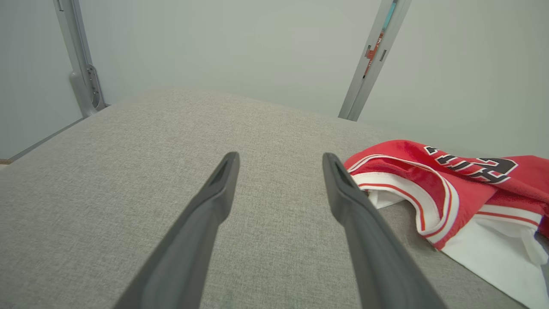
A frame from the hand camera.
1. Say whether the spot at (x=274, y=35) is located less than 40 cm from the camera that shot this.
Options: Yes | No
No
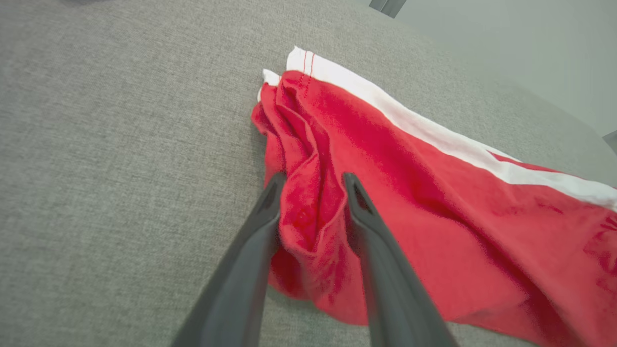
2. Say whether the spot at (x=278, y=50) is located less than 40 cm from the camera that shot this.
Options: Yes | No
Yes
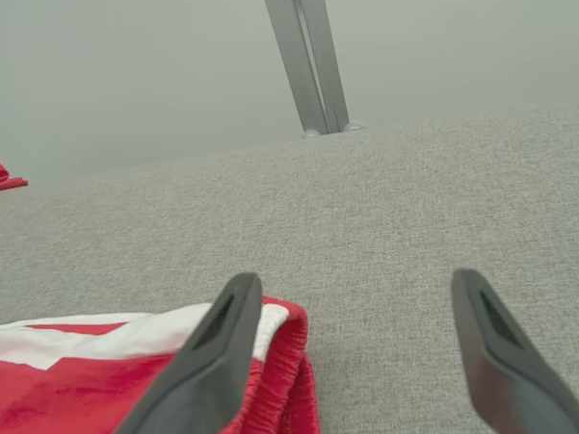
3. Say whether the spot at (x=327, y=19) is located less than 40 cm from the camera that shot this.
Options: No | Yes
No
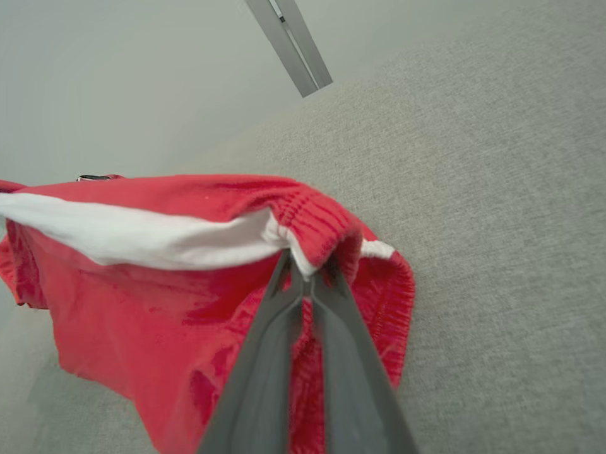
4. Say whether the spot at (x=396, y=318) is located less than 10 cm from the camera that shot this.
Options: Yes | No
No
